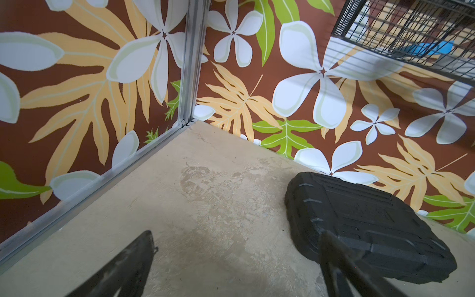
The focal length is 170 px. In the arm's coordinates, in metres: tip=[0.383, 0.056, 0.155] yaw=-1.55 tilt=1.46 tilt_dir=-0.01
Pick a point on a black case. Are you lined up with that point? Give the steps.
Black case: pixel (365, 226)
Spot straight below the gripper: below the image
Gap right in the image ≈ 0.223 m
Gap up in the image ≈ 0.095 m
Image right, in the arm's axes = (cos(yaw), sin(yaw)) = (cos(-1.55), sin(-1.55)) = (0.021, -1.000)
Image up, in the arm's axes = (-sin(yaw), cos(yaw)) = (1.000, 0.021)
Move = gap right · image right + gap up · image up = 0.223 · (0.021, -1.000) + 0.095 · (1.000, 0.021) = (0.100, -0.221) m
New position = tip + move = (0.383, 0.056) + (0.100, -0.221) = (0.483, -0.165) m
Distance to move = √(0.100² + (-0.221)²) = 0.243 m
Lined up (within 0.02 m)? 0.243 ≥ 0.02, so no
